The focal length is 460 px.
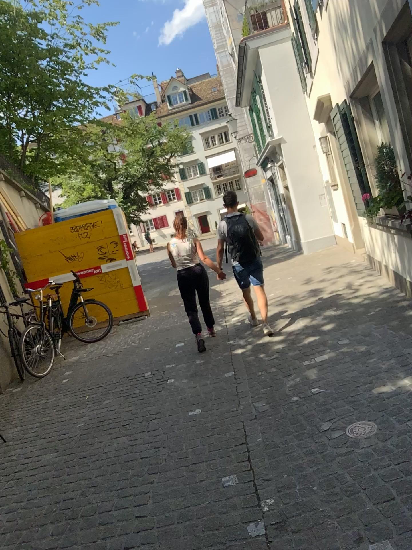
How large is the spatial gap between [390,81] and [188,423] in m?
3.24

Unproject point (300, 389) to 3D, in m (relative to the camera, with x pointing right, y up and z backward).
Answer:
(0.73, -0.90, -3.58)

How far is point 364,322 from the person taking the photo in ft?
15.4

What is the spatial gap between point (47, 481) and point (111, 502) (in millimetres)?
675

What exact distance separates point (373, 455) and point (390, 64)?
3079 millimetres

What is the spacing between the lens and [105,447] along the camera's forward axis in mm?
3430

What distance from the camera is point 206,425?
11.2 ft

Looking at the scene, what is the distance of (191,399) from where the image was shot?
13.1 feet

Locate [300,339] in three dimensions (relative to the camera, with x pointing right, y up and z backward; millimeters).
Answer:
(981, -691, -4824)

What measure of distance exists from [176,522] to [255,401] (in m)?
1.37

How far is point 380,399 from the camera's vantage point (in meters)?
3.03

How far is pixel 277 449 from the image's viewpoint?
2.81 m

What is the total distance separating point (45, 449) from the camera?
3639mm

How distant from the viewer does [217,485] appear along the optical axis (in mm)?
2600

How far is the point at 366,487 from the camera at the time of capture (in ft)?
7.33

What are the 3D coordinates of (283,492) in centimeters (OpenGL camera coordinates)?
(40, -113, -239)
